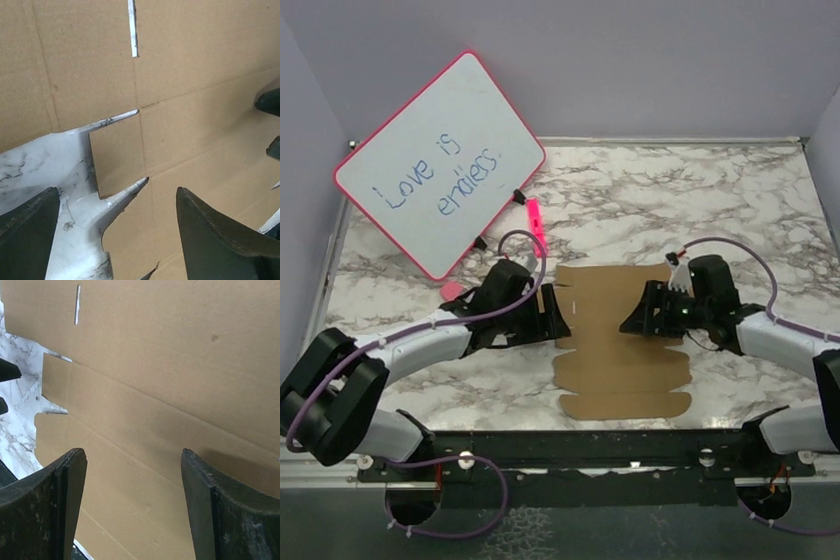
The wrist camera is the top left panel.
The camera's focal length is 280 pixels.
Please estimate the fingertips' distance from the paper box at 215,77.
115mm, roughly.

